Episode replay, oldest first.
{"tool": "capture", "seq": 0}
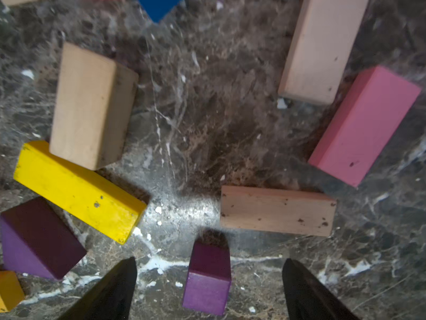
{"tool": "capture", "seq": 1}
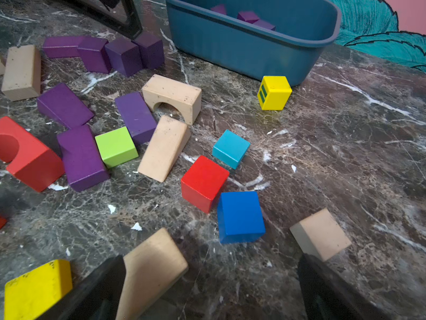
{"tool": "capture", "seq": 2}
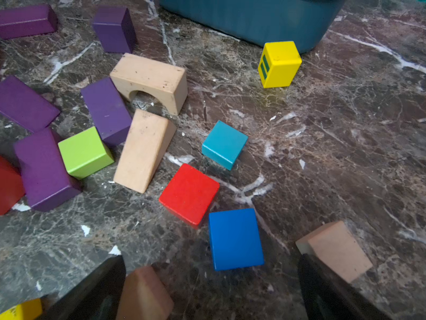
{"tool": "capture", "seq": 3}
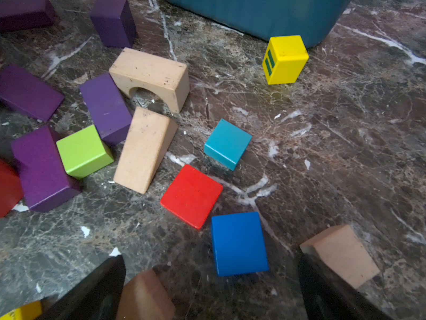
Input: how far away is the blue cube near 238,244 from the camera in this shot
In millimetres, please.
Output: 102 millimetres
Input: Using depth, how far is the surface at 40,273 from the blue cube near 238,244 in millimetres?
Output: 136 millimetres
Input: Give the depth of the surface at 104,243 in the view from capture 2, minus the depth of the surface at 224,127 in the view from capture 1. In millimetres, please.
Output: -90 millimetres
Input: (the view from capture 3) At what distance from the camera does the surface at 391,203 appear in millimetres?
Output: 147 millimetres
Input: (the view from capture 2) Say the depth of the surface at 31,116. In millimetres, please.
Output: 157 millimetres
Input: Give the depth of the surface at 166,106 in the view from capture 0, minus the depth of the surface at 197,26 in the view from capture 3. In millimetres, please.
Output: -94 millimetres
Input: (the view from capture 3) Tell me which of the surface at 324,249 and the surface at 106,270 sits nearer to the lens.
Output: The surface at 106,270
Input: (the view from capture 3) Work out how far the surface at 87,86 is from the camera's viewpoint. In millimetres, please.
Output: 160 millimetres
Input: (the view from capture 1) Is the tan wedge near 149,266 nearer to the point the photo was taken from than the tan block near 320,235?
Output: Yes
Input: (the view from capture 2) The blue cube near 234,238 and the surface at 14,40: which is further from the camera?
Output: The surface at 14,40
